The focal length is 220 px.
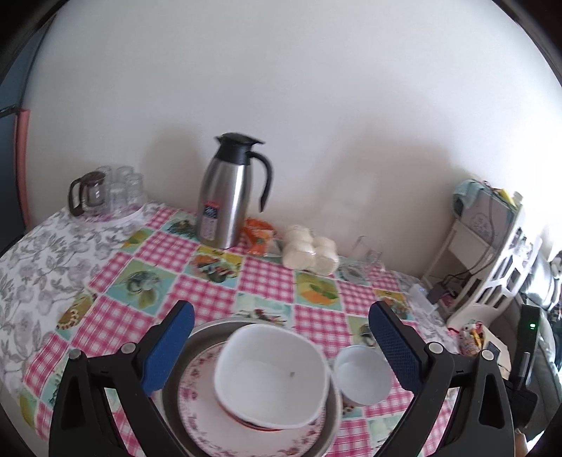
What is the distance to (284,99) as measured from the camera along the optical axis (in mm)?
499

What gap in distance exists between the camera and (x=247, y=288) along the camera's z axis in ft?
1.451

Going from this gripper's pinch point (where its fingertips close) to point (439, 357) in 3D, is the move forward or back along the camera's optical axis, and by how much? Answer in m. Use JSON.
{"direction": "back", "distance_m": 0.075}

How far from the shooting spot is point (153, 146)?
21.89 inches

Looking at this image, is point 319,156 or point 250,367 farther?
point 319,156

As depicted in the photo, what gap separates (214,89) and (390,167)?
22.62 inches

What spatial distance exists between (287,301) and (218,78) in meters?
0.622

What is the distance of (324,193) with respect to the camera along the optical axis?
2.065 feet

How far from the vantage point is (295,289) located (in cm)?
48.0

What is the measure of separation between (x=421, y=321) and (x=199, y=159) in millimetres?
813

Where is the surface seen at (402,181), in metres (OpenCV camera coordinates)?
(0.394, -0.194, 0.596)

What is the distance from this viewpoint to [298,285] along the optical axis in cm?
49.4

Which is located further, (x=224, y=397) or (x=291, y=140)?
(x=291, y=140)

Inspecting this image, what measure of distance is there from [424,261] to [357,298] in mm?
449

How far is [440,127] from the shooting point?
0.492m

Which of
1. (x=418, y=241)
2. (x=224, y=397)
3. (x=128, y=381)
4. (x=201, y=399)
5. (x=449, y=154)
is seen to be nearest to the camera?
(x=128, y=381)

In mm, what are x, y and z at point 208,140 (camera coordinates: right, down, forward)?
(-209, -295, 556)

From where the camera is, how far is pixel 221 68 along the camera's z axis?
0.451 meters

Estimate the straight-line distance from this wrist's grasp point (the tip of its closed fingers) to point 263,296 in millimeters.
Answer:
318

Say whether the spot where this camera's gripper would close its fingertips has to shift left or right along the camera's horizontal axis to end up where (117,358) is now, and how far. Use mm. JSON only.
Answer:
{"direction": "left", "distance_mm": 60}

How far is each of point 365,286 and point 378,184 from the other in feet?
1.034

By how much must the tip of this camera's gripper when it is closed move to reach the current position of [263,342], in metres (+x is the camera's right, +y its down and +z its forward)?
(-0.019, 0.083, 0.103)

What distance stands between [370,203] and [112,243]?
0.739 meters

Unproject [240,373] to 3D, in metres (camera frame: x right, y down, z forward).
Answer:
(-0.049, 0.163, 0.229)

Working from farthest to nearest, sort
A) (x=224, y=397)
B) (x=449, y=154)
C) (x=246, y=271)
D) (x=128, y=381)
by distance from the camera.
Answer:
(x=449, y=154) > (x=246, y=271) > (x=224, y=397) > (x=128, y=381)

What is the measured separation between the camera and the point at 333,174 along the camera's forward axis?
601mm

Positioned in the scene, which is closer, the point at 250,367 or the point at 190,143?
the point at 250,367
